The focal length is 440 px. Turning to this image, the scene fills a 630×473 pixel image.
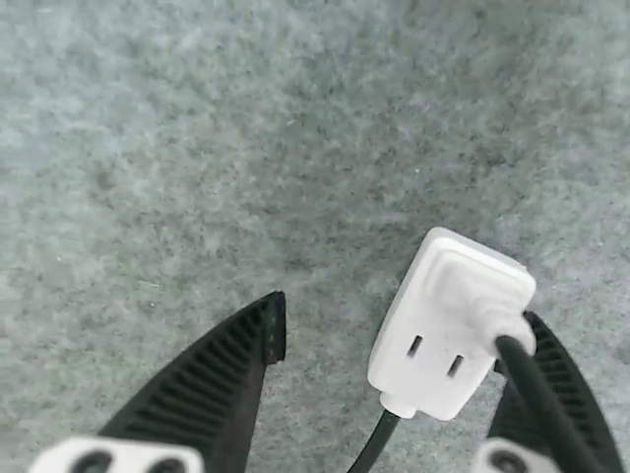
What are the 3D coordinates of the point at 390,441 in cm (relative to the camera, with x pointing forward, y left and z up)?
(15.7, -2.3, -7.2)

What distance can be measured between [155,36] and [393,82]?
64mm

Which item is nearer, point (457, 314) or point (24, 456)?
point (457, 314)

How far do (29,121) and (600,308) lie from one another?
7.15 inches

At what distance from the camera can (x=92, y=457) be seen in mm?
71

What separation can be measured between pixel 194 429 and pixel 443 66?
0.108m

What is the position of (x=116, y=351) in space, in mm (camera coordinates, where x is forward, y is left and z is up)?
(143, 67, -36)

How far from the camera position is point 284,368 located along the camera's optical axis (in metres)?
0.147

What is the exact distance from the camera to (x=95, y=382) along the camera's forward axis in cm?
14.5

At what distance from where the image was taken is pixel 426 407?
142 millimetres

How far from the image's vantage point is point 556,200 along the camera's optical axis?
0.134 meters

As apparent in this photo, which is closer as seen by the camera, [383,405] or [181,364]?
[181,364]

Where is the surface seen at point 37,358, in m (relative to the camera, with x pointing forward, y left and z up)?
(0.142, 0.092, -0.039)

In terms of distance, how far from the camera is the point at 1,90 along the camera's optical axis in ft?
0.390

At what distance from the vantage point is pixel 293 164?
0.420 feet

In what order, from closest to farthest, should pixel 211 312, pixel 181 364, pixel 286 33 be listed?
pixel 181 364
pixel 286 33
pixel 211 312

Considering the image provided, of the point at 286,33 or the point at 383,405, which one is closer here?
the point at 286,33

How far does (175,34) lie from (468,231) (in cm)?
9.9

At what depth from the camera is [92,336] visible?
14.1 cm

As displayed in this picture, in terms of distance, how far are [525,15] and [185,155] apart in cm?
10.0

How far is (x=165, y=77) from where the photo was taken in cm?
12.0

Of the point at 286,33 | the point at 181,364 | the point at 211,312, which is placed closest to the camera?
the point at 181,364
